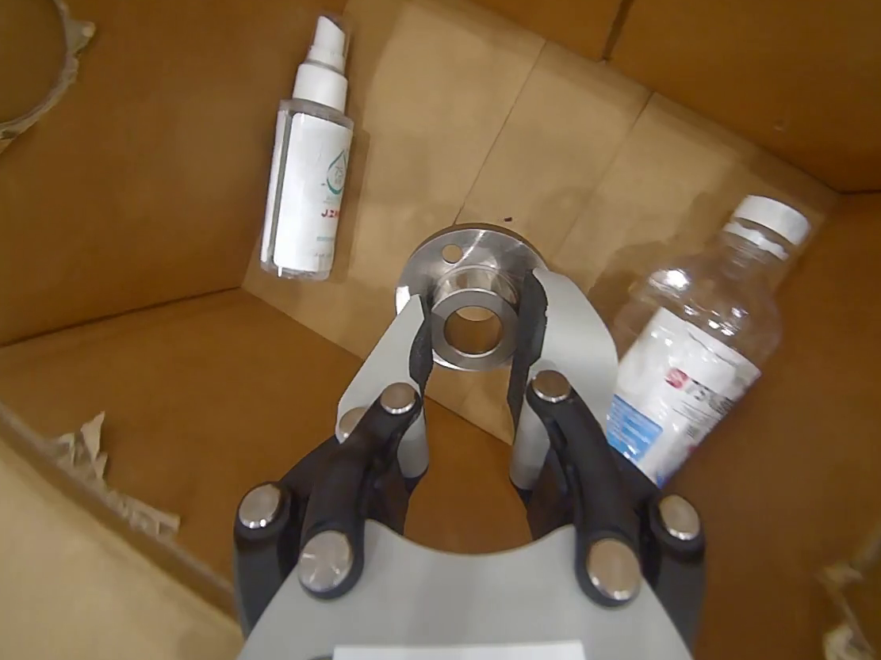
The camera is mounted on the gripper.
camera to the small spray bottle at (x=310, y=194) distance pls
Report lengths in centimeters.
20 centimeters.

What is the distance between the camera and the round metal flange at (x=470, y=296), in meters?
0.13 meters.

